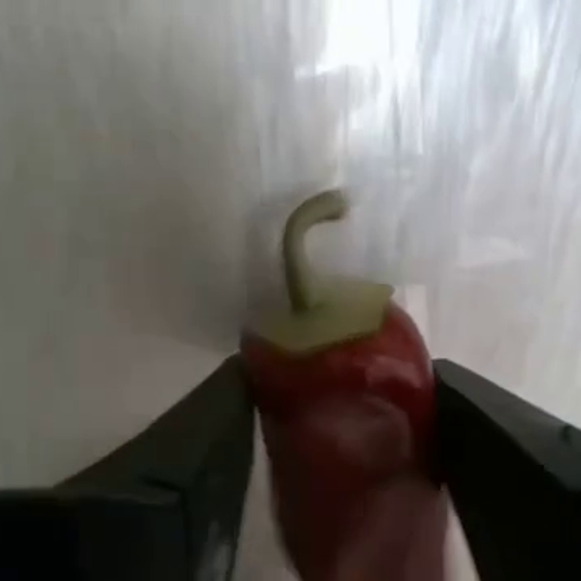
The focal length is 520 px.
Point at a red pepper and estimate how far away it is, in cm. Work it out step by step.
Pixel: (338, 363)
Endpoints: (261, 412), (431, 375)
Apparent size = √((431 - 261)² + (412 - 375)²) = 174 px
True size ≈ 3.2 cm
Distance = focal length · true size / apparent size = 520 · 3.2 / 174 = 9.6 cm
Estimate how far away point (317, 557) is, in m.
0.10
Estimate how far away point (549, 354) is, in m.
0.14
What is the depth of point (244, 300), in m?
0.12
